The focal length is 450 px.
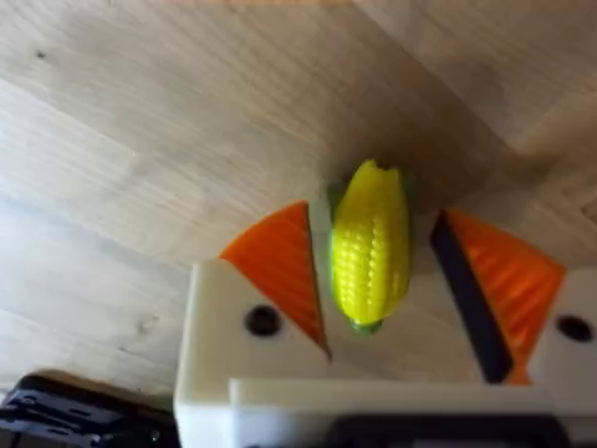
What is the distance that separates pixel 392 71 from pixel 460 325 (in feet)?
0.514

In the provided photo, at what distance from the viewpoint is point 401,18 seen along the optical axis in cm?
15.9

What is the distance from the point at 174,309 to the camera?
9.42 inches

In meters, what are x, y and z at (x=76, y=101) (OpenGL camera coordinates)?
(-0.084, 0.046, -0.165)

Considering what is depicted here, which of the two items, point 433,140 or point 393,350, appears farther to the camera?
point 393,350

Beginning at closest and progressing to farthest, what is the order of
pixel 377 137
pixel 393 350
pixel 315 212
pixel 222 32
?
pixel 222 32 < pixel 377 137 < pixel 315 212 < pixel 393 350

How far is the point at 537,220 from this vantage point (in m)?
0.220

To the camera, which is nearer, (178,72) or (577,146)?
(178,72)

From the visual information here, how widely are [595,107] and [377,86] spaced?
0.286ft

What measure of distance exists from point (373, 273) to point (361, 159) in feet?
0.168

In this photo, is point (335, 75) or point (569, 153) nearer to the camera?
point (335, 75)

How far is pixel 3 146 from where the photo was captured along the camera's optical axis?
0.569 feet

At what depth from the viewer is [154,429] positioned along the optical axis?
311 millimetres

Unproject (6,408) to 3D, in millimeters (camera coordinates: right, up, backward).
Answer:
(-191, -121, -280)

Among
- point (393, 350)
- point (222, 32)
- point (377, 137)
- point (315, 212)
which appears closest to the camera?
point (222, 32)

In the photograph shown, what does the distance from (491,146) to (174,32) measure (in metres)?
0.132

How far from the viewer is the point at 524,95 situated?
0.181 meters

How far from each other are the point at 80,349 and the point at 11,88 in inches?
6.16

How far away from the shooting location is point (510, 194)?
210mm

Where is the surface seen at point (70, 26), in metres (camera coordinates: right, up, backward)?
(-0.078, 0.067, -0.149)

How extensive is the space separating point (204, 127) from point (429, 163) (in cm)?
9.4

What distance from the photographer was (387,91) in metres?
0.174

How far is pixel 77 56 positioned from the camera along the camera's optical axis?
6.10 inches
